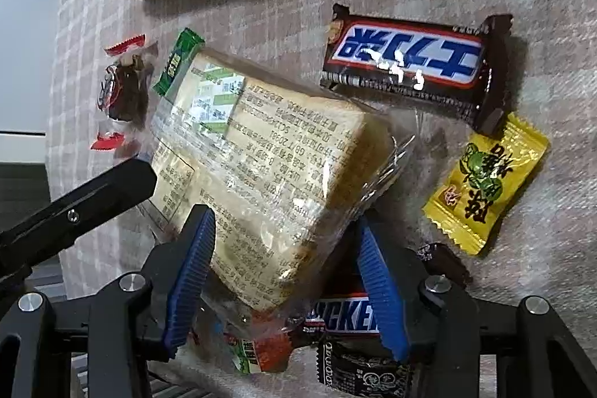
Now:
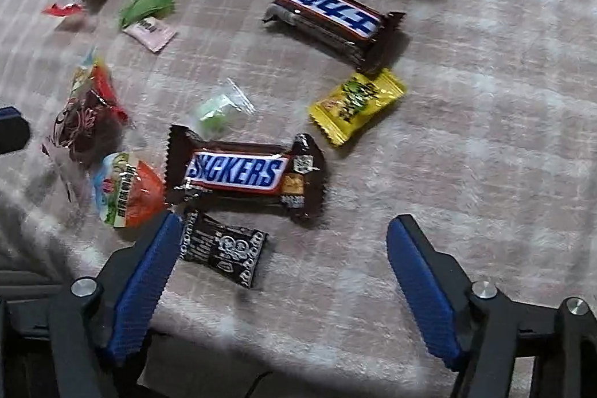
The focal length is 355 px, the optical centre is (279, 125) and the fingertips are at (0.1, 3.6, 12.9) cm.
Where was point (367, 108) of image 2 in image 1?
[503, 191]
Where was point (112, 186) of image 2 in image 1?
[234, 339]
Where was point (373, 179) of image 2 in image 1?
[527, 273]
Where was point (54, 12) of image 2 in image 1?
[103, 146]
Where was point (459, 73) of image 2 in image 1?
out of view
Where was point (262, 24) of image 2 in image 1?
[324, 93]
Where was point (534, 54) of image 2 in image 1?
out of view
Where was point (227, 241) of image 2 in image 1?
[371, 377]
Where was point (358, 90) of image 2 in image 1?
[484, 166]
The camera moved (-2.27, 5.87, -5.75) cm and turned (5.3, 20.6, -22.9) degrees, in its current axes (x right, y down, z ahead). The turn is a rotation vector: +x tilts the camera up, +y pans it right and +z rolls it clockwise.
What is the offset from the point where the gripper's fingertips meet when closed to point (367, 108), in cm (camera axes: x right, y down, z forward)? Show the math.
Same point in image 1: (503, 191)
Lens distortion: too large to triangulate
Estimated depth ~ 16.8 cm
Right of the camera ~ 4.3 cm
Down from the camera ~ -0.9 cm
From the fingertips = (right, down, depth) - fingertips = (4.3, -0.9, 16.8) - (0.1, 3.6, 12.9) = (4.2, -4.5, 3.9) cm
If I closed now, would that point be between the fingertips? no
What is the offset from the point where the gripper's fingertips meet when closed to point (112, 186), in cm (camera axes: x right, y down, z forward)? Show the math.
Same point in image 1: (234, 339)
Lens distortion: too large to triangulate
Estimated depth ~ 17.4 cm
Right of the camera ~ -9.0 cm
Down from the camera ~ 3.3 cm
From the fingertips = (right, down, depth) - fingertips = (-9.0, 3.3, 17.4) - (0.1, 3.6, 12.9) = (-9.1, -0.3, 4.5) cm
If I closed now, would that point be between the fingertips? no
